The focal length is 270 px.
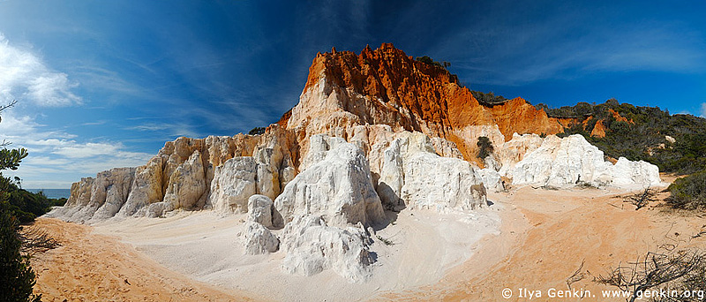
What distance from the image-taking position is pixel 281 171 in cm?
2280

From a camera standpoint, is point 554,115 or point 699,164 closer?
point 699,164

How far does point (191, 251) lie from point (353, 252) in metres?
6.43

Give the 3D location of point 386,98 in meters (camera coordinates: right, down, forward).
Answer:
(5.71, -8.82, 46.19)

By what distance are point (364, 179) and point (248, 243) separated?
5935 millimetres

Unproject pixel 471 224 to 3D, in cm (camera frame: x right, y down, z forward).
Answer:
(538, 334, 1245)

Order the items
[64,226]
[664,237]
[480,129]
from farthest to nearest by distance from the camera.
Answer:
[480,129], [64,226], [664,237]

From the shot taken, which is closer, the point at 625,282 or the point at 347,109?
the point at 625,282

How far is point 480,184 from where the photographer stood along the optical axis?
15102 millimetres

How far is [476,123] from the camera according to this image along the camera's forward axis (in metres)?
48.4

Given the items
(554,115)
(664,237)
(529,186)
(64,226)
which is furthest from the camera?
(554,115)

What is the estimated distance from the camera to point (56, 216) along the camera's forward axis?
69.9 feet

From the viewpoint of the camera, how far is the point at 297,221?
33.7 feet

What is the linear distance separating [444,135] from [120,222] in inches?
1729

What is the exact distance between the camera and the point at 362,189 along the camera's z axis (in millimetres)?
12820

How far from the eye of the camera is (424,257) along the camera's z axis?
962 cm

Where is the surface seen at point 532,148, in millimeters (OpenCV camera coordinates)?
(23224, -285, 35562)

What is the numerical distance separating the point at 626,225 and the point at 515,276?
451 cm

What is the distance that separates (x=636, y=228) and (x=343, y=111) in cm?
2852

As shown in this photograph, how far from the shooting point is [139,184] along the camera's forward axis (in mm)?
21250

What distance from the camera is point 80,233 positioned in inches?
627

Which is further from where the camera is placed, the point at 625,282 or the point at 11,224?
the point at 625,282

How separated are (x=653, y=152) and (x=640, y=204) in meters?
40.5
